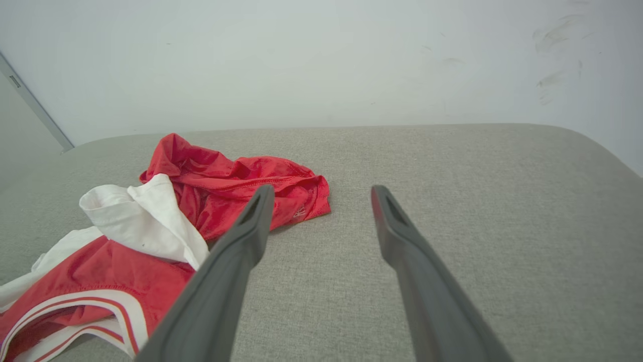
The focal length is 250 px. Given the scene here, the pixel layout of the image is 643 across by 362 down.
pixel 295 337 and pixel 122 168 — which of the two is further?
pixel 122 168

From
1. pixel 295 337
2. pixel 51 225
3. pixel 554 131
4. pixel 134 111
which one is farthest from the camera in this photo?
pixel 134 111

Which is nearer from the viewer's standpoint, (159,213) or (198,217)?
(159,213)

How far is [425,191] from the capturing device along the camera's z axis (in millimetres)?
298

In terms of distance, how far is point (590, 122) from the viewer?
1.729 ft

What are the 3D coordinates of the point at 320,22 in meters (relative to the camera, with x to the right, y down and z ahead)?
(0.002, -0.324, 0.508)

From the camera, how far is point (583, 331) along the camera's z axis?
6.80 inches

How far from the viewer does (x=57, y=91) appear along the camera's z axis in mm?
731

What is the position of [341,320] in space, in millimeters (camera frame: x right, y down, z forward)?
(18, 118, 201)

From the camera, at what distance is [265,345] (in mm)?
195

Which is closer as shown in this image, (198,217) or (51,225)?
(198,217)

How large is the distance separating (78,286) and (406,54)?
2.066ft

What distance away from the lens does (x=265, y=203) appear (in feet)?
0.310

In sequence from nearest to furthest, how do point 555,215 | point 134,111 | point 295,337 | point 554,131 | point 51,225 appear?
1. point 295,337
2. point 555,215
3. point 51,225
4. point 554,131
5. point 134,111

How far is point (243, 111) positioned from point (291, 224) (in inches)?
19.10

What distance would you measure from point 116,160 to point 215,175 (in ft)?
1.041

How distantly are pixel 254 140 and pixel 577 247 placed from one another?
0.461 metres

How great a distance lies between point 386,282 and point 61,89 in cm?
106.8

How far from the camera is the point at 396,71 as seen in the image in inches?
21.27

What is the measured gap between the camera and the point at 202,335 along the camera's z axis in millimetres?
55

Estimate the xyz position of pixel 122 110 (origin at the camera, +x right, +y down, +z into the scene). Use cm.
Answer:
(-60.4, -20.5, 73.4)

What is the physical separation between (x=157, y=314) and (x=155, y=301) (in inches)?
0.50

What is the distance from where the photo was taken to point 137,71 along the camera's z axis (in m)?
0.644
